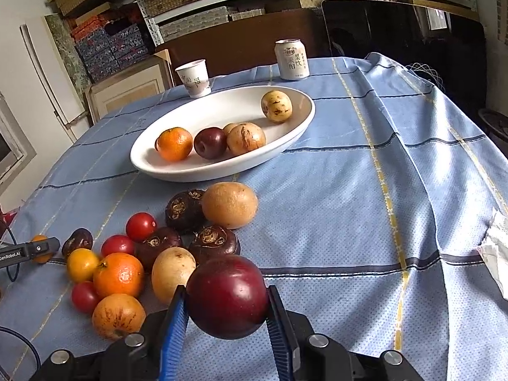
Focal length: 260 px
Prompt: Which would a tape measure from the camera show a smaller reading for, the mandarin at <175, 143> or the paper cup?
Response: The mandarin

Prompt: Cutting a taut straight cable from the camera to each object, which object, the paper cup or the mandarin at <175, 143>, gets the shorter cable?
Response: The mandarin

Prompt: Reading the photo right to left like a line of Arabic text, do you come to the mandarin at <175, 143> after or before the photo's centre?
Response: After

